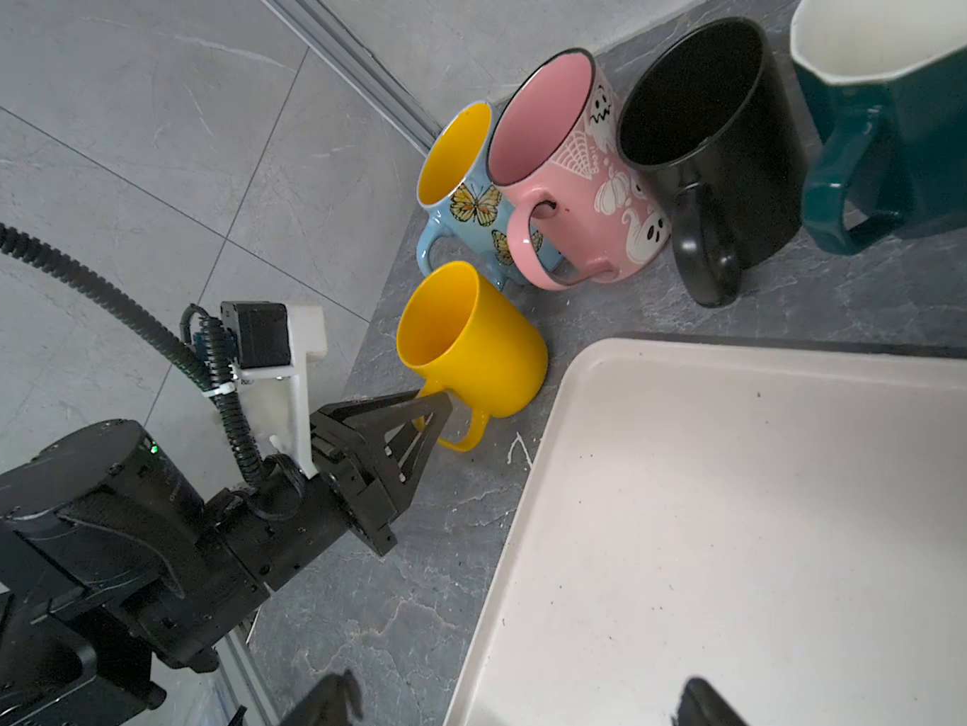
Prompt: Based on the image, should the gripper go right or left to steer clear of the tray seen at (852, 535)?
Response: left

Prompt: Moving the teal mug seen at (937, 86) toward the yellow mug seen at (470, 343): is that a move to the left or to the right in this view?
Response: left

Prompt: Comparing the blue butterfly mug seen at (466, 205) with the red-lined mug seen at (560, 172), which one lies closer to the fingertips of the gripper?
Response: red-lined mug

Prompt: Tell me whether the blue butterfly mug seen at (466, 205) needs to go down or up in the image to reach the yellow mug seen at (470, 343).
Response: down

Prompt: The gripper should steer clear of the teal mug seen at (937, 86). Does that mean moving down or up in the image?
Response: down

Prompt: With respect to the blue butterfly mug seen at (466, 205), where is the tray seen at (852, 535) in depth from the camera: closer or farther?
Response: closer

